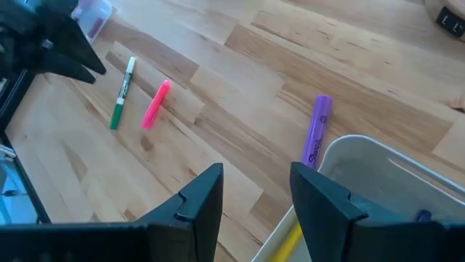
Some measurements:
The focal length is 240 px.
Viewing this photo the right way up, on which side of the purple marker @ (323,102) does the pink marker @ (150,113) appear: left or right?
Left.
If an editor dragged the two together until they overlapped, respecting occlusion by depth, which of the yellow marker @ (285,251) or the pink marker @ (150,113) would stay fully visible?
The yellow marker.
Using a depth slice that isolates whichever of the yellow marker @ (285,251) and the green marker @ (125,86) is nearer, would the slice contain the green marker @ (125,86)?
No.
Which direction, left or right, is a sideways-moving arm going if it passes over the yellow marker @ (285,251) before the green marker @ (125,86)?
Left.
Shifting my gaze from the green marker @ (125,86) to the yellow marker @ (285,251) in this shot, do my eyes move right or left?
Right.
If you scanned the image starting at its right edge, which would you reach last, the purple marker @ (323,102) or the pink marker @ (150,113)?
The pink marker.
